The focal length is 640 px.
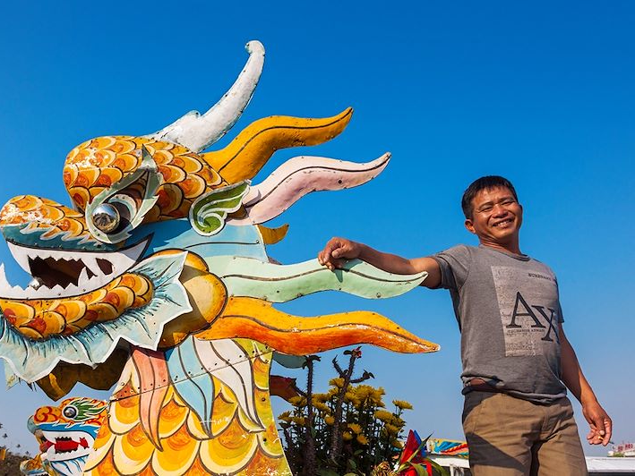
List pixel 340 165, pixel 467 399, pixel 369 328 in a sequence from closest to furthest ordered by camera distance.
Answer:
1. pixel 467 399
2. pixel 369 328
3. pixel 340 165

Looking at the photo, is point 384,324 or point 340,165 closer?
point 384,324

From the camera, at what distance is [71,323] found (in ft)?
11.1

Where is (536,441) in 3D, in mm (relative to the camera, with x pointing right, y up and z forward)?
(860, -802, 2529)

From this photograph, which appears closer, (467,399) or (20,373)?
(467,399)

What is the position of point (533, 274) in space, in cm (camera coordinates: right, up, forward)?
(92, -16, 275)

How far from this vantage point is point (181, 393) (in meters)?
3.36

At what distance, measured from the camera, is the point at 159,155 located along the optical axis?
3.71 meters

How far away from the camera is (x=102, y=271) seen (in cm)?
361

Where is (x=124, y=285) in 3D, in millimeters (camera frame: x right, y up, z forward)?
(-1049, -261, 3461)

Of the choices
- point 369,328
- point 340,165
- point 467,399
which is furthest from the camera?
point 340,165

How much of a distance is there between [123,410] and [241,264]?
100 centimetres

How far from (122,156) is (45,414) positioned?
156 cm

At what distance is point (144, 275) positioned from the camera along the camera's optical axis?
3.54m

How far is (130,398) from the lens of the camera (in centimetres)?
339

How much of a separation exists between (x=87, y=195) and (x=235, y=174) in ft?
2.90

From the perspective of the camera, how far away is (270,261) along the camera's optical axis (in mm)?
3931

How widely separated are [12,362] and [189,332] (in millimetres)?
935

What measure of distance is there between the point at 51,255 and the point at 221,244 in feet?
3.09

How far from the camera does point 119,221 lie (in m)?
3.53

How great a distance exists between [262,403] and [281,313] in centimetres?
48

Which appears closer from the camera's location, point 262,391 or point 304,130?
point 262,391

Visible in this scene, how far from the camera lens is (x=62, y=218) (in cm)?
358
